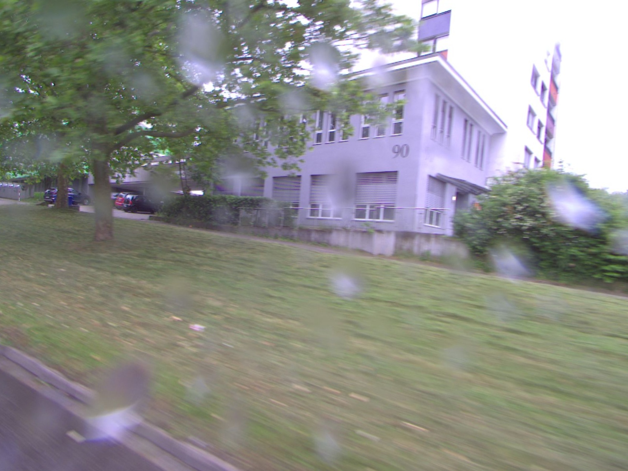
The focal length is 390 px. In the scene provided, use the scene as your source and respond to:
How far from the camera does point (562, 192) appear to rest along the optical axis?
12896 mm

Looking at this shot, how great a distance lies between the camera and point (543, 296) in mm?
8470

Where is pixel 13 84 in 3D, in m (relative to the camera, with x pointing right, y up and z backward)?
(-3.99, 1.93, -5.15)

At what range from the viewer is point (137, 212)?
33.1 meters

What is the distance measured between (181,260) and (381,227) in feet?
36.2

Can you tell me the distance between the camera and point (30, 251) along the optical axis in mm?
9215

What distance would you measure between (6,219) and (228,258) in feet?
40.9

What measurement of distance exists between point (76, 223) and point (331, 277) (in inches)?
510

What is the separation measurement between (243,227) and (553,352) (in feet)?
58.0

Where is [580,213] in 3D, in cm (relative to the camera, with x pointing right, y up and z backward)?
(851, 67, -1250)

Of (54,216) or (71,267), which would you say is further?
(54,216)

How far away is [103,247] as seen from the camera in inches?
403

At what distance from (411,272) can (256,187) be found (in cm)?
1603

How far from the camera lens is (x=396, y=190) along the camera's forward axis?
1804cm

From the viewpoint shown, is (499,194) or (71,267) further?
(499,194)

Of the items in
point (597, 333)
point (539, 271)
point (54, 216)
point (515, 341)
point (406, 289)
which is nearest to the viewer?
point (515, 341)

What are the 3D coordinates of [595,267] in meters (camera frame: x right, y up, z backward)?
(9.11, -0.99, -12.64)

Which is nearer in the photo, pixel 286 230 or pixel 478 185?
pixel 286 230

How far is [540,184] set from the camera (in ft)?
47.9

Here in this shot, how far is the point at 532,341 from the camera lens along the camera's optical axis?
501cm

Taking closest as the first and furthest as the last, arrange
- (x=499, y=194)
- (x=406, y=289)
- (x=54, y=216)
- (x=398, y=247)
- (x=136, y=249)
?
(x=406, y=289) < (x=136, y=249) < (x=499, y=194) < (x=398, y=247) < (x=54, y=216)

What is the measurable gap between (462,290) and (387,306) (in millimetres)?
2286

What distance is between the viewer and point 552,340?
5.20 m
